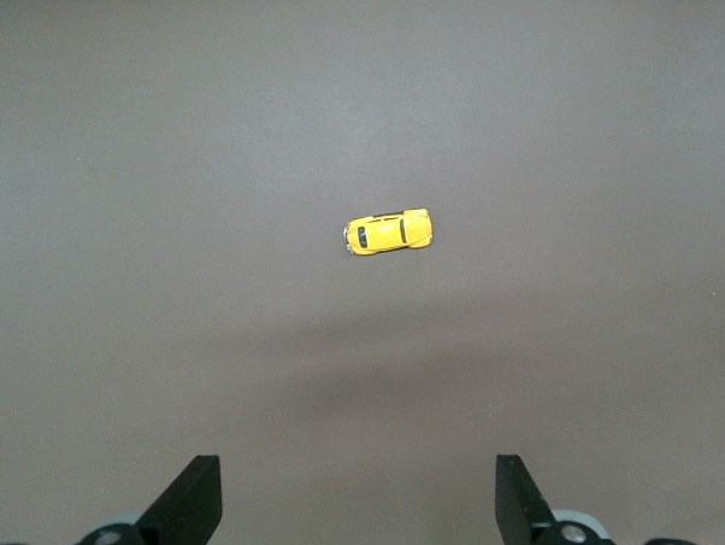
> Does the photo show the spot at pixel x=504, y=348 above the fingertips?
yes
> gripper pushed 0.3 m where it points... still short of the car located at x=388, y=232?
yes
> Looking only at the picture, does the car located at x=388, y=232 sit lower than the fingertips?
no
